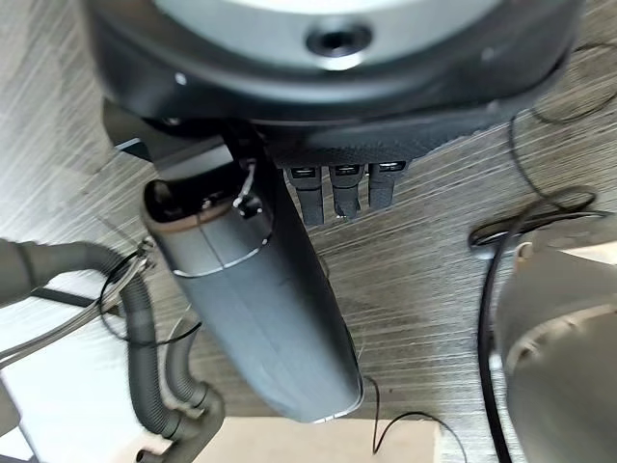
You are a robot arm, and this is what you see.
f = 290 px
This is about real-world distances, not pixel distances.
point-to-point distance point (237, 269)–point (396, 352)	31.5 inches
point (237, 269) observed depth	2.7 inches
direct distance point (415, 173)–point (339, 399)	24.5 inches
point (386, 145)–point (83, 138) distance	52.8 inches
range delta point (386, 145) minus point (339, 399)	-1.0 inches
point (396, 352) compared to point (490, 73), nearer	point (490, 73)
